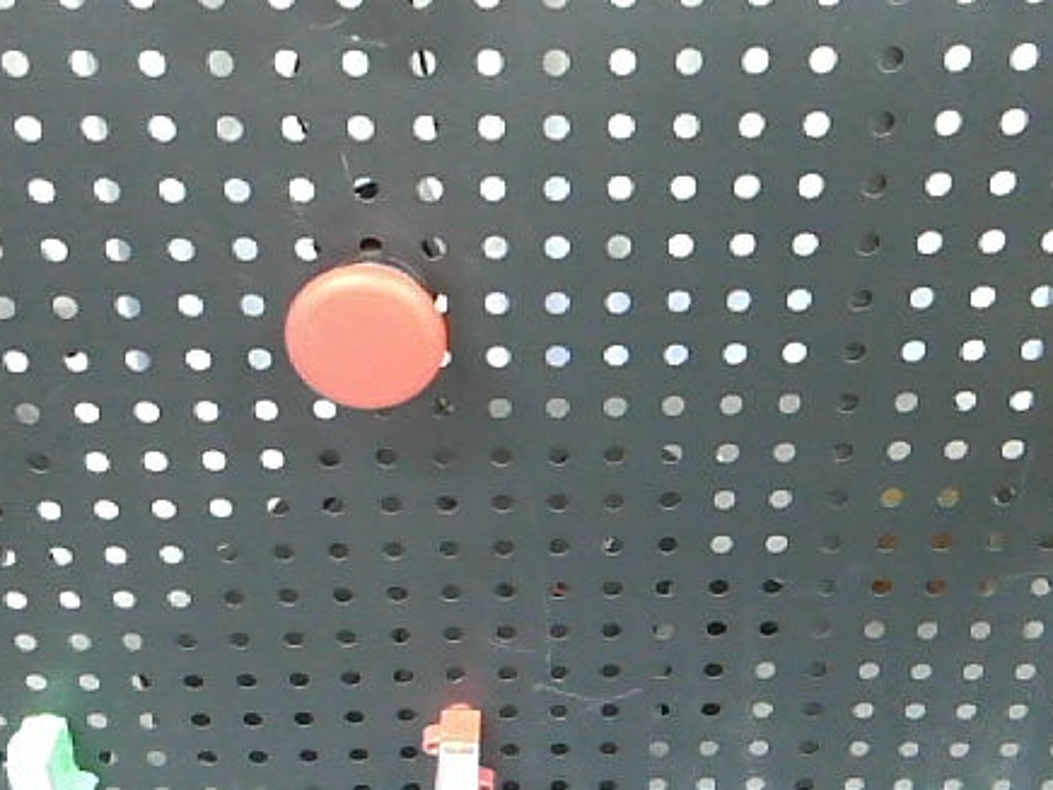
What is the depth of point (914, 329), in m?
0.32
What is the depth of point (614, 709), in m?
0.37
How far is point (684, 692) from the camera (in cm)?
36.9
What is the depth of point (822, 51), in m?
0.28
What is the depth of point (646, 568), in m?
0.35
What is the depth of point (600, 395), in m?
0.32
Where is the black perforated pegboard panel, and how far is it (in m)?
(798, 175), 0.294 m
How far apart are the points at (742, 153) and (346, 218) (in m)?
0.10
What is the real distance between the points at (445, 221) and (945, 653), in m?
0.20
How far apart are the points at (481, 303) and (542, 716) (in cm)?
14.4
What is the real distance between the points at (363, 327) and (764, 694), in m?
0.18
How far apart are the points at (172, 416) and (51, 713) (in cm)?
11.7
